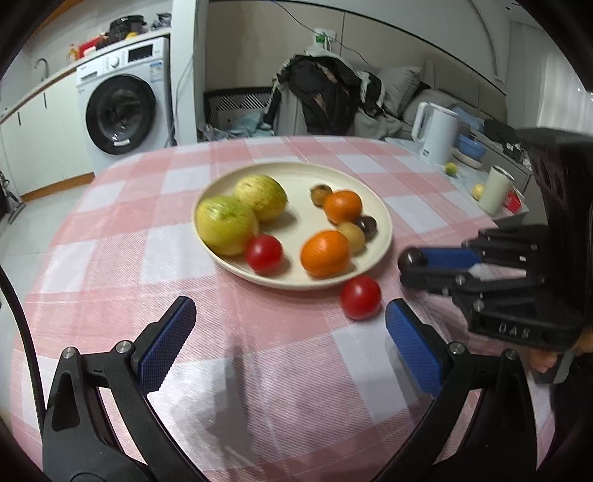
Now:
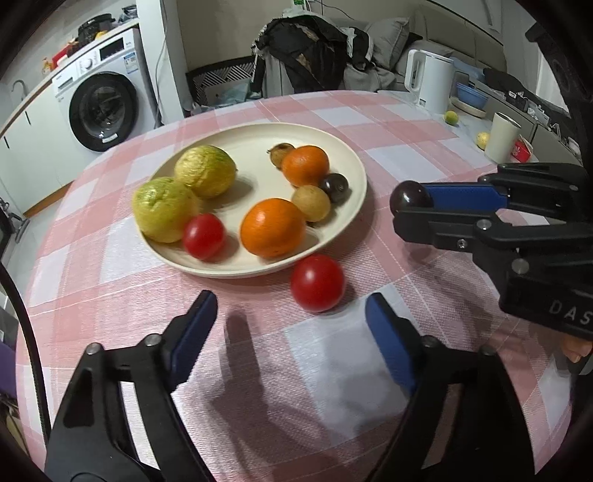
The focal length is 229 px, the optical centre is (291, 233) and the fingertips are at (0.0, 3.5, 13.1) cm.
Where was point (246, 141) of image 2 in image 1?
[285, 176]
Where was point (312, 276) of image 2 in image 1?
[360, 292]
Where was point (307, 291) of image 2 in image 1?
[355, 303]
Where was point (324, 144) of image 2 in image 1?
[357, 190]
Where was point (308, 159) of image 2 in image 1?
[348, 202]
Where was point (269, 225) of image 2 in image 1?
[331, 250]
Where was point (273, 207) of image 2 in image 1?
[334, 237]
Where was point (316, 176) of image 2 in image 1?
[353, 216]
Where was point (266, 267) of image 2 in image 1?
[318, 283]
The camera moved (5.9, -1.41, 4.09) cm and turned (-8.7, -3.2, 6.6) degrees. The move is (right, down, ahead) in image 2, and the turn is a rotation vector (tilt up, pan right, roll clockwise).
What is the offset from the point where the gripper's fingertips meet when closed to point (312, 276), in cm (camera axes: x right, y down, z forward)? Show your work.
Match in image 1: (360, 292)
Lens distortion: too large to triangulate
Depth ≈ 13.7 cm
Right of the camera = (x − centre x) × depth / focal length = (312 − 291) × 13.7 / 229 = 1.3 cm
Down from the camera = (y − centre y) × depth / focal length = (276 − 233) × 13.7 / 229 = 2.6 cm
Offset = (right, down, depth) − fingertips = (1.3, 2.6, 13.7) − (0.0, 3.5, 13.1) = (1.3, -0.9, 0.6) cm
Between the fingers? maybe
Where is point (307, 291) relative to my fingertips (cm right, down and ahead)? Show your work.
Match in image 1: (355, 303)
Lens distortion: too large to triangulate
Depth ≈ 13.7 cm
Right of the camera = (x − centre x) × depth / focal length = (307 − 291) × 13.7 / 229 = 1.0 cm
Down from the camera = (y − centre y) × depth / focal length = (291 − 233) × 13.7 / 229 = 3.5 cm
Offset = (right, down, depth) − fingertips = (1.0, 3.5, 13.7) − (0.0, 3.5, 13.1) = (1.0, 0.0, 0.6) cm
Between the fingers? maybe
